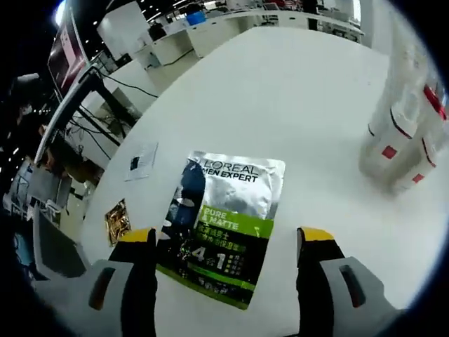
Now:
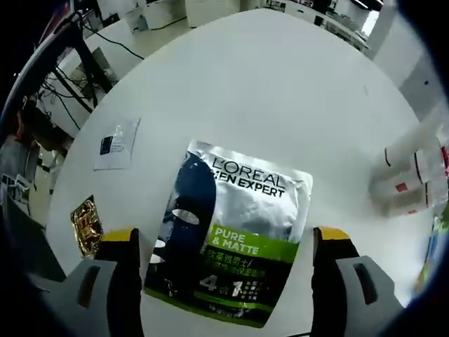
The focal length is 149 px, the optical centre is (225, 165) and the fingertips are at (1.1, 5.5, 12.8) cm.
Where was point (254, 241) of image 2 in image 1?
[234, 218]
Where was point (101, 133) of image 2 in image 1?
[130, 154]
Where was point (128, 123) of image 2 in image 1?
[149, 146]
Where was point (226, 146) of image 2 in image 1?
[214, 151]
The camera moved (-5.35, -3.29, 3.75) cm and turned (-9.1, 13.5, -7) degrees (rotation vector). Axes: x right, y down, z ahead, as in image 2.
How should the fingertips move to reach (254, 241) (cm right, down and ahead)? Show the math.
Same point in image 1: (234, 218)
Lens distortion: noticeable, but triangulation still works here
With the camera's turn undone = (234, 218) rotated by (9.1, -13.5, 7) degrees = (194, 192)
Parallax in x = 194 − 254 = -60 px
Pixels from centre = 194 − 225 = -31 px
Depth = (focal length × move right − pixels from centre × move ahead) ÷ parallax = (149 × (-5.35) − (-31) × 3.75) ÷ (-60) = (-797.15 − (-116.25)) ÷ (-60) = -680.9 ÷ (-60) = 11.3 cm
Right of the camera ≈ 2.4 cm
Down from the camera ≈ 6.5 cm
Offset = (right, down, depth) − fingertips = (2.4, 6.5, 11.3) − (1.1, 5.5, 12.8) = (1.3, 1.0, -1.5) cm
Between the fingers? yes
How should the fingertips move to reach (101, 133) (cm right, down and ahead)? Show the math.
Same point in image 1: (130, 154)
Lens distortion: too large to triangulate
Depth ≈ 14.3 cm
Right of the camera ≈ -16.7 cm
Down from the camera ≈ -4.4 cm
Offset = (right, down, depth) − fingertips = (-16.7, -4.4, 14.3) − (1.1, 5.5, 12.8) = (-17.8, -9.9, 1.5) cm
Between the fingers? no
